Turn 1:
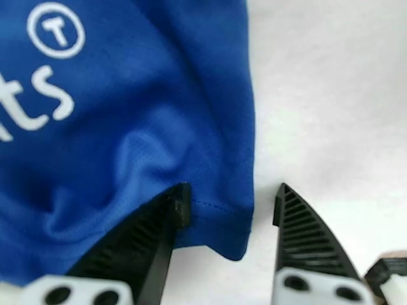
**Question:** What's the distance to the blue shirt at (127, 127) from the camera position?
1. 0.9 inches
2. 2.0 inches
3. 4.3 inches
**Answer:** 3. 4.3 inches

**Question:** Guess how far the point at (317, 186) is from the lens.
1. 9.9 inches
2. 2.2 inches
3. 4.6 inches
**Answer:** 3. 4.6 inches

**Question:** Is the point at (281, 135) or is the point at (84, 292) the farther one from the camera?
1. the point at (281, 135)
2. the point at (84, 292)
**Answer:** 1. the point at (281, 135)

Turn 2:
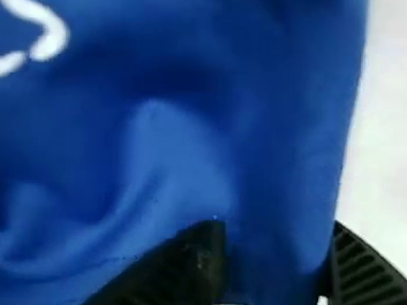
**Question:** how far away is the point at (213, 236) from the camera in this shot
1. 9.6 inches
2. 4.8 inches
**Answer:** 2. 4.8 inches

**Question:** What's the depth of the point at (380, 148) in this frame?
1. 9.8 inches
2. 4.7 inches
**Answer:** 2. 4.7 inches

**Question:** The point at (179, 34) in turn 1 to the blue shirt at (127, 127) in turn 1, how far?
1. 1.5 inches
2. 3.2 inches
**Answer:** 1. 1.5 inches

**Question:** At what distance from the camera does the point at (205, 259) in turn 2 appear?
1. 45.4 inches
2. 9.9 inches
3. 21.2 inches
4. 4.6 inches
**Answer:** 4. 4.6 inches

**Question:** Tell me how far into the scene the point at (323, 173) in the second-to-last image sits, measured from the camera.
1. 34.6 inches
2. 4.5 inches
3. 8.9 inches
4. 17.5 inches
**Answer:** 2. 4.5 inches

